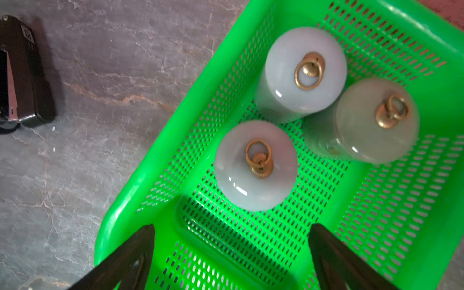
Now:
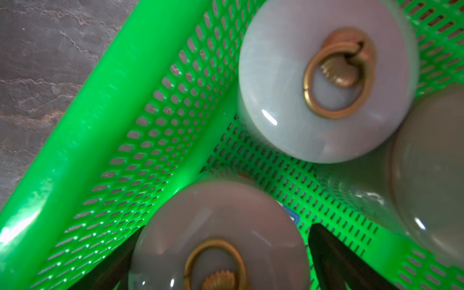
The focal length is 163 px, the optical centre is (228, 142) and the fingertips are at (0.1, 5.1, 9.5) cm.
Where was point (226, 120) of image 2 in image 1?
[247, 103]
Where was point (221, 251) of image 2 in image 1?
[261, 144]
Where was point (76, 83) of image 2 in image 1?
[147, 77]
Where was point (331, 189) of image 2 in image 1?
[313, 145]
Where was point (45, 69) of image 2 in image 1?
[125, 67]
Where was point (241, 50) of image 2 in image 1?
[266, 60]
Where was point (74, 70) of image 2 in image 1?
[145, 69]
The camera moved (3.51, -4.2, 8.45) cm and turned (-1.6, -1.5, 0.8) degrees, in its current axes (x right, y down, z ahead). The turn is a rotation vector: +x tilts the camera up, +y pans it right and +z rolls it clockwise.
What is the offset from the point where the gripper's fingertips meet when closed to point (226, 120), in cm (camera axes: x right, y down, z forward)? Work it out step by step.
Same point in image 1: (247, 103)
Lens distortion: small
Without the rotation = (247, 103) rotated by (1.6, 1.5, -0.8) degrees = (251, 98)
Shift in x = 251 − 226 = 25 px
Pixels from centre = 251 − 228 = 23 px
Depth = (focal length × move right − pixels from centre × move ahead) ÷ shift = (163 × 3.51 − 23 × 8.45) ÷ 25 = (572.13 − 194.35) ÷ 25 = 377.78 ÷ 25 = 15.1 cm
Right of the camera = (x − centre x) × depth ÷ focal length = (226 − 228) × 15.1 ÷ 163 = -0.2 cm
Down from the camera = (y − centre y) × depth ÷ focal length = (120 − 142) × 15.1 ÷ 163 = -2.0 cm
From the fingertips = (right, down, depth) − fingertips = (-0.2, -2.0, 15.1) − (0.1, 5.1, 9.5) = (-0.3, -7.1, 5.6) cm
Would the fingertips close on that exact spot? no
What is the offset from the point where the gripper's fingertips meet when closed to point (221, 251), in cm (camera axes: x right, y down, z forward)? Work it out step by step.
Same point in image 1: (261, 144)
Lens distortion: small
Without the rotation = (261, 144) rotated by (1.6, 1.5, -0.8) degrees = (265, 139)
Shift in y = 139 − 251 = -112 px
Pixels from centre = 139 − 142 = -3 px
Depth = (focal length × move down − pixels from centre × move ahead) ÷ shift = (163 × (-4.2) − (-3) × 8.45) ÷ (-112) = (-684.6 − (-25.35)) ÷ (-112) = -659.25 ÷ (-112) = 5.9 cm
Right of the camera ≈ -0.3 cm
Down from the camera ≈ 3.7 cm
From the fingertips = (right, down, depth) − fingertips = (-0.3, 3.7, 5.9) − (0.1, 5.1, 9.5) = (-0.4, -1.4, -3.6) cm
Would the fingertips close on that exact spot? no
